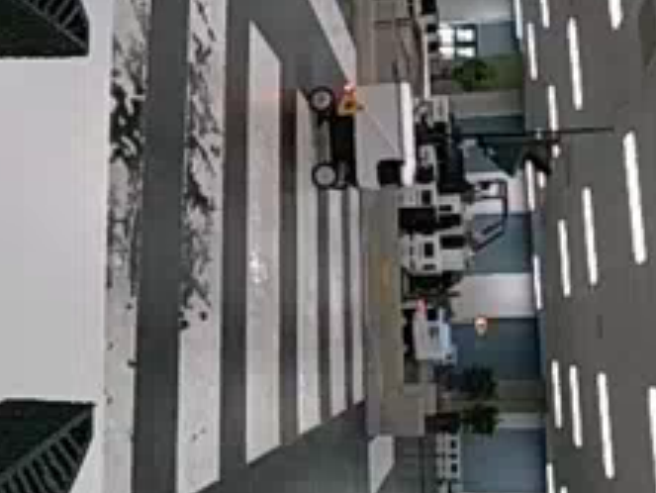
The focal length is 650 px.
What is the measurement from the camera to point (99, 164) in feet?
1.878

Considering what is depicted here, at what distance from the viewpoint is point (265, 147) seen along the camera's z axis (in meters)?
3.534

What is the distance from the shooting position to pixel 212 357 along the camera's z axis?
271.5 cm

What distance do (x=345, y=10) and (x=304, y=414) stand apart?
4030 millimetres

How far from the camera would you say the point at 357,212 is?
6358 mm

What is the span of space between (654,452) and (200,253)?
16.563 feet

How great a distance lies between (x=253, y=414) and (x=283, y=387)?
519mm

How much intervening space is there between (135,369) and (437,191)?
8199 millimetres

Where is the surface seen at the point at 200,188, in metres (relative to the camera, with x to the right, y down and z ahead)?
(-0.527, -0.240, 2.662)

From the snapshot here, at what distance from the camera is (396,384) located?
7374mm

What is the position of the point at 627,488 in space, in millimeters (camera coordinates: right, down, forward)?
(3208, 2590, 6929)

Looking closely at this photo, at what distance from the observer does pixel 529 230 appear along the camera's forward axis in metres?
14.288

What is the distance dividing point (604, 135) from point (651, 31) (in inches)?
80.71

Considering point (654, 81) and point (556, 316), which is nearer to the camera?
point (654, 81)

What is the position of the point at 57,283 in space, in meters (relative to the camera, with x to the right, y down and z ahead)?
(-0.213, 0.029, 0.511)

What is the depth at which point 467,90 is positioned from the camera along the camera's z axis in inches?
554.24

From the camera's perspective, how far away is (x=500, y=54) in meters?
13.695

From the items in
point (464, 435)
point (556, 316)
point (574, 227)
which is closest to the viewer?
point (574, 227)

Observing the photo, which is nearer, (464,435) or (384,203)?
(384,203)

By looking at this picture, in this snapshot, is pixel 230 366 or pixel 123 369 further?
pixel 230 366

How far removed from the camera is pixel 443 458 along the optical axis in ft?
47.018

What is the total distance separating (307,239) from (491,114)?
10795mm

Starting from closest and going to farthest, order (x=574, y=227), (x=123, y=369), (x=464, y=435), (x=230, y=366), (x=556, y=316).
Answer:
(x=123, y=369)
(x=230, y=366)
(x=574, y=227)
(x=556, y=316)
(x=464, y=435)
